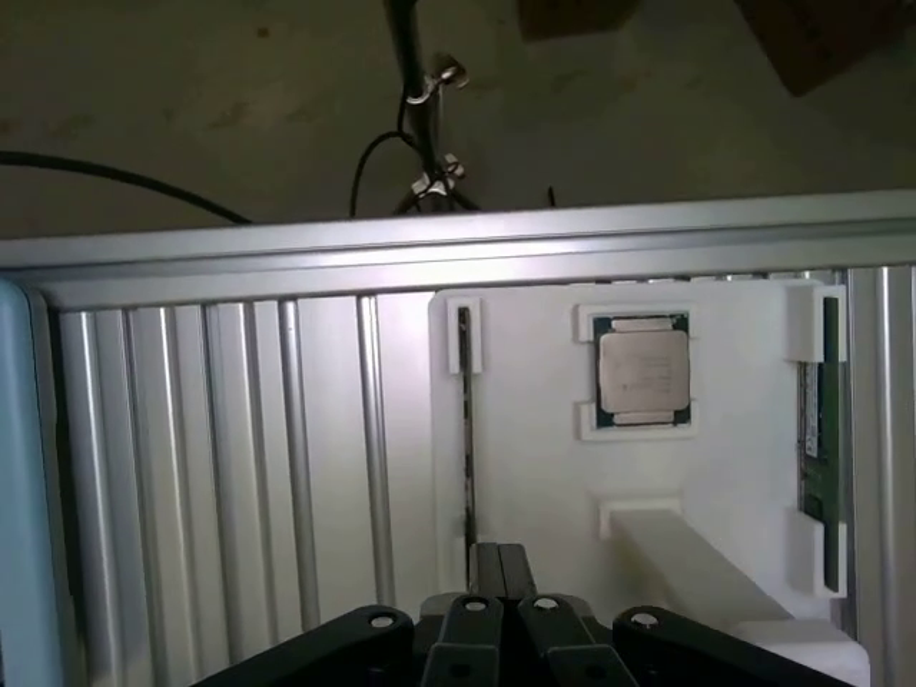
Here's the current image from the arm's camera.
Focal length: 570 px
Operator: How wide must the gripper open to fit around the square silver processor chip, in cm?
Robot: About 4.1 centimetres.
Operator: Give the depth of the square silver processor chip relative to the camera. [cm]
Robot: Roughly 26.2 centimetres from the viewpoint.
